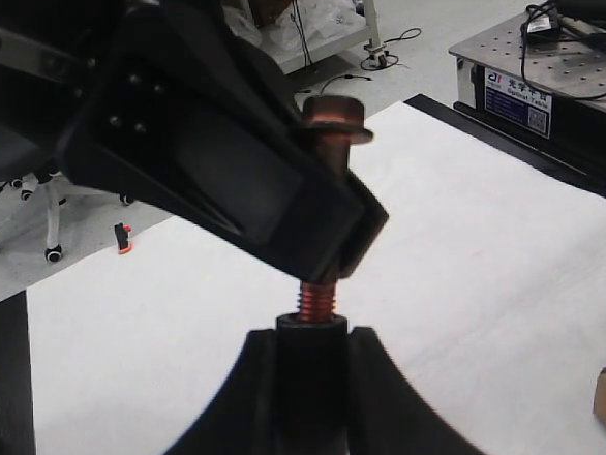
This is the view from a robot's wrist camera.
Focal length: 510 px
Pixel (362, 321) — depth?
480 mm

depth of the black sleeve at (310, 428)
106 mm

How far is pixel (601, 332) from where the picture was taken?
395 mm

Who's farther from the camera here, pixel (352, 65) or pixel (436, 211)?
Pixel (352, 65)

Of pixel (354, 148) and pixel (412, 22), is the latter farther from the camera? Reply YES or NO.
YES

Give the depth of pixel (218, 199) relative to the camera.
123 mm

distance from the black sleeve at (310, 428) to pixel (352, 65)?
2654 mm

